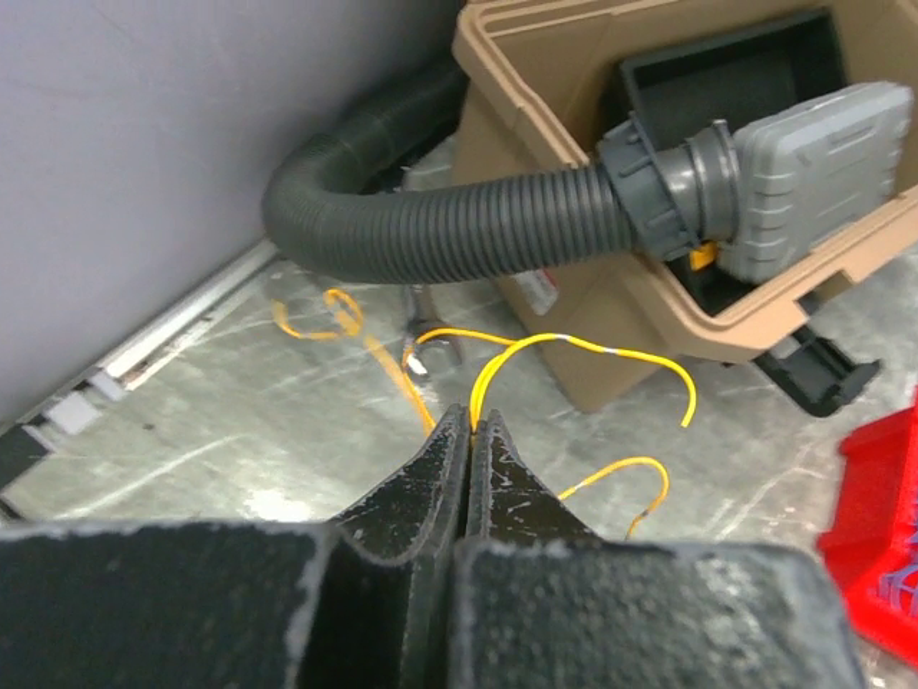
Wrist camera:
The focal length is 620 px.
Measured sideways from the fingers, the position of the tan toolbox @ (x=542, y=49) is 3 cm to the right.
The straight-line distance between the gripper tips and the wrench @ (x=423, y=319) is 30 cm.
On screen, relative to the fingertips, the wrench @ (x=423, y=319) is higher.
